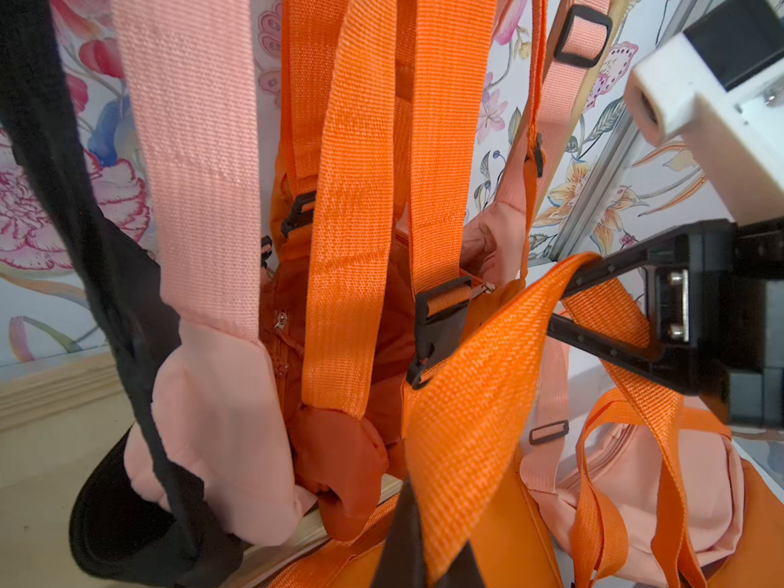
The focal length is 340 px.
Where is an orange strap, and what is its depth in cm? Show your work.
Position in the image: (354, 206)
Edges: (316, 203), (392, 210)
Apparent span = √((392 - 316)² + (210 - 203)²) = 76 px
Real span ≈ 3.2 cm
Depth = focal length × real span / apparent span = 340 × 3.2 / 76 = 14.3 cm
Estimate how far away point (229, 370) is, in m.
0.151
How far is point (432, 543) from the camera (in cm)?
6.8
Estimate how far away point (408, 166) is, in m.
0.159
